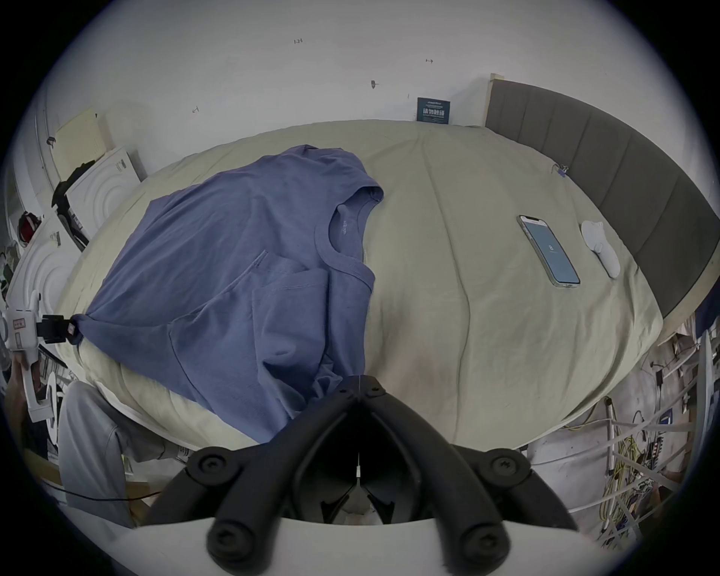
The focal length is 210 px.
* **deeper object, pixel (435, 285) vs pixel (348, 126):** pixel (348, 126)
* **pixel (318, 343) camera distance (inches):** 6.3
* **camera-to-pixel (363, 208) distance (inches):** 11.4
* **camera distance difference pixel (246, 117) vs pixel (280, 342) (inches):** 24.3
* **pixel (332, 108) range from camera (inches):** 31.3
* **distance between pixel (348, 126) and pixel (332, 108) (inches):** 12.7
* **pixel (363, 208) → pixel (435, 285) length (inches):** 6.0
